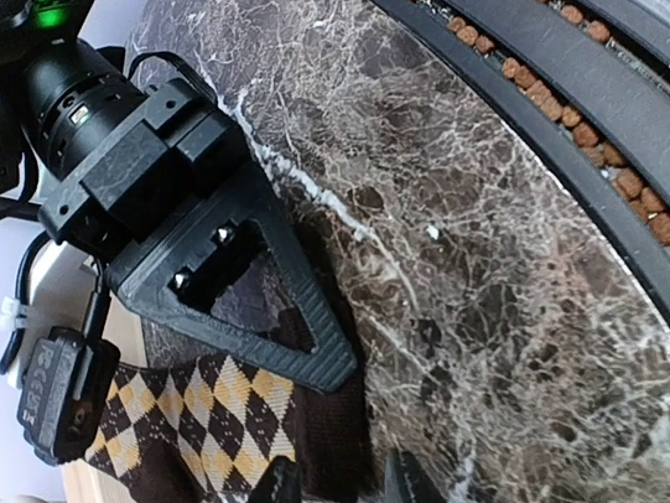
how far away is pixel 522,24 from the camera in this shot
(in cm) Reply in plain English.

That's 12.0 centimeters.

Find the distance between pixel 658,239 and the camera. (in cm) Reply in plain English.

About 8.8 centimeters from the camera.

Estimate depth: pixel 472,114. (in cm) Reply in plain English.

Approximately 13.1 centimeters.

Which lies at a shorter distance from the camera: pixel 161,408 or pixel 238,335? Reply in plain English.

Pixel 238,335, by the look of it.

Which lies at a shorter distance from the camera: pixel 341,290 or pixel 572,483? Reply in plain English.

Pixel 572,483 is closer.

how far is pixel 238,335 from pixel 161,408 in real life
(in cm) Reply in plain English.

Looks like 13.5 centimeters.

